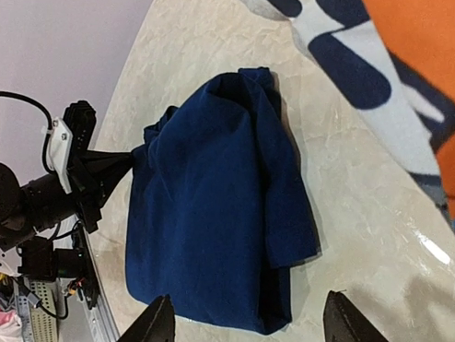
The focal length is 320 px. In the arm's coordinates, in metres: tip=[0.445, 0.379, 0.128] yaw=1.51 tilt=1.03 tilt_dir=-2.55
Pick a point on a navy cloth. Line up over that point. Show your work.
Navy cloth: at (220, 224)
Going straight down, the gripper lands at: (384, 272)
Error right in the picture ≈ -0.107 m
Error up in the picture ≈ 0.040 m
Picture right, in the arm's axes = (cos(yaw), sin(yaw)) = (cos(1.51), sin(1.51)) = (0.061, 0.998)
Picture up, in the arm's axes = (-sin(yaw), cos(yaw)) = (-0.998, 0.061)
Move = error right · picture right + error up · picture up = -0.107 · (0.061, 0.998) + 0.040 · (-0.998, 0.061) = (-0.046, -0.104) m
Target = tip + move = (0.445, 0.379) + (-0.046, -0.104) = (0.399, 0.275) m
Distance to move = √((-0.046)² + (-0.104)²) = 0.114 m
Lined up already (within 0.02 m)? 0.114 ≥ 0.02, so no
